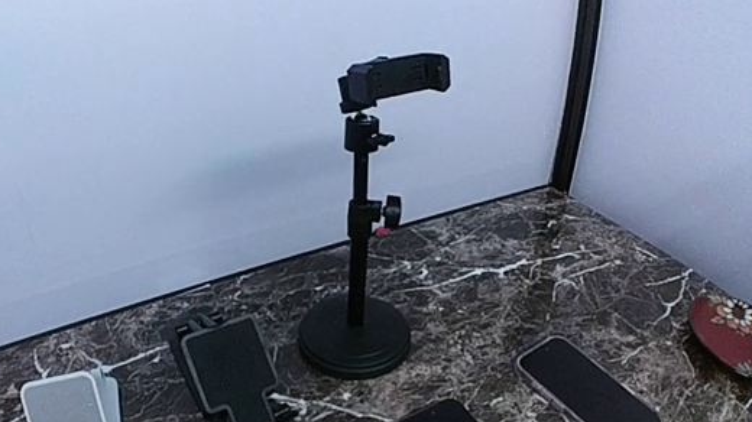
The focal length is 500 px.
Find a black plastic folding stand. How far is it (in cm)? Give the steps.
Location: (229, 369)
Endpoints: (189, 388), (268, 356)
Apparent size = √((268 - 189)² + (388 - 356)²) = 85 px
Actual size ≈ 7.2 cm
Depth = focal length · actual size / apparent size = 500 · 7.2 / 85 = 42.4 cm
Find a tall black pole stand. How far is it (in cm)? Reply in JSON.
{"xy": [357, 259], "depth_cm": 44.1}
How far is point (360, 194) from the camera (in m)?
0.410
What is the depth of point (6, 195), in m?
0.433
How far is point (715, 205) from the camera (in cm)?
60.1
